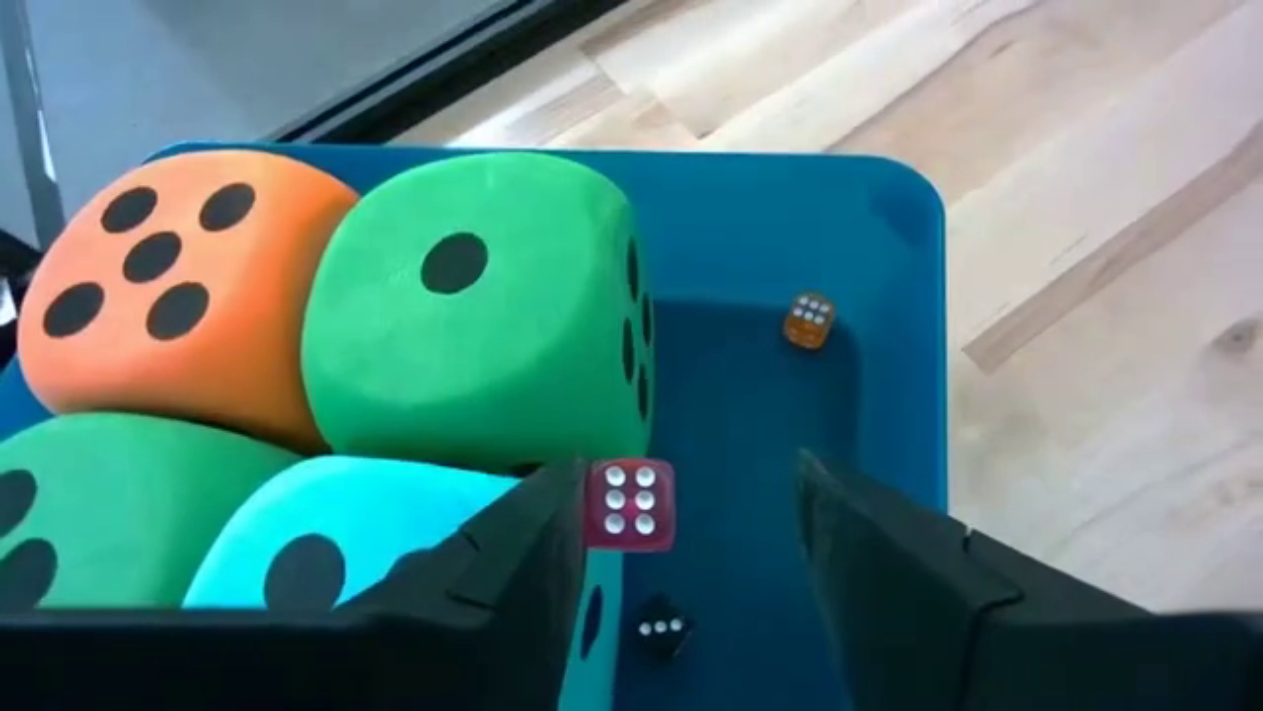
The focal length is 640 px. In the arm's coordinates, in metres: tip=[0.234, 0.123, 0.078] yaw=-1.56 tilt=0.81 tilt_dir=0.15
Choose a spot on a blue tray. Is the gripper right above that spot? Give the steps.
Blue tray: pixel (896, 297)
Where the gripper would land: (718, 557)
Error right in the image ≈ 0.058 m
Error up in the image ≈ 0.067 m
Image right, in the arm's axes = (cos(yaw), sin(yaw)) = (cos(-1.56), sin(-1.56)) = (0.011, -1.000)
Image up, in the arm's axes = (-sin(yaw), cos(yaw)) = (1.000, 0.011)
Move = error right × image right + error up × image up = 0.058 × (0.011, -1.000) + 0.067 × (1.000, 0.011) = (0.068, -0.057) m
Target = tip + move = (0.234, 0.123) + (0.068, -0.057) = (0.302, 0.066) m
Distance to move = √(0.068² + (-0.057)²) = 0.089 m
Lined up (within 0.02 m)? 0.089 ≥ 0.02, so no
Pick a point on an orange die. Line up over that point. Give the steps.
Orange die: pixel (168, 277)
Where the gripper would land: (718, 557)
Error right in the image ≈ -0.134 m
Error up in the image ≈ 0.059 m
Image right, in the arm's axes = (cos(yaw), sin(yaw)) = (cos(-1.56), sin(-1.56)) = (0.011, -1.000)
Image up, in the arm's axes = (-sin(yaw), cos(yaw)) = (1.000, 0.011)
Move = error right × image right + error up × image up = -0.134 × (0.011, -1.000) + 0.059 × (1.000, 0.011) = (0.058, 0.135) m
Target = tip + move = (0.234, 0.123) + (0.058, 0.135) = (0.292, 0.258) m
Distance to move = √(0.058² + 0.135²) = 0.147 m
Lined up before moving (within 0.02 m)? 0.147 ≥ 0.02, so no
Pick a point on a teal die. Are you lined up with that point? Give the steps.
Teal die: pixel (326, 544)
Where the gripper would land: (718, 557)
Error right in the image ≈ -0.074 m
Error up in the image ≈ -0.008 m (measured parallel to the ground, though from here the point appears above the landing spot)
Image right, in the arm's axes = (cos(yaw), sin(yaw)) = (cos(-1.56), sin(-1.56)) = (0.011, -1.000)
Image up, in the arm's axes = (-sin(yaw), cos(yaw)) = (1.000, 0.011)
Move = error right × image right + error up × image up = -0.074 × (0.011, -1.000) + (-0.008) × (1.000, 0.011) = (-0.009, 0.074) m
Target = tip + move = (0.234, 0.123) + (-0.009, 0.074) = (0.225, 0.197) m
Distance to move = √((-0.009)² + 0.074²) = 0.075 m
Lined up (within 0.02 m)? 0.075 ≥ 0.02, so no
